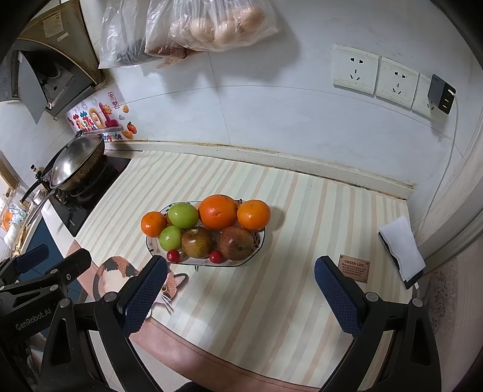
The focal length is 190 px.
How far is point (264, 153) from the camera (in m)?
0.50
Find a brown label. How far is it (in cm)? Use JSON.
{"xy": [354, 268], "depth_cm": 31.6}
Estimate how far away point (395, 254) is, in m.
0.29
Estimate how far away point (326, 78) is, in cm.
27.4
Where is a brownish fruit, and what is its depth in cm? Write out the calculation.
Position in the image: (235, 244)
Endpoints: (230, 259), (241, 227)
Span in the image = √((241 − 230)² + (259 − 227)²) = 34 px
Real span ≈ 6.3 cm
Depth = focal length × real span / span in the image = 190 × 6.3 / 34 = 35.2 cm
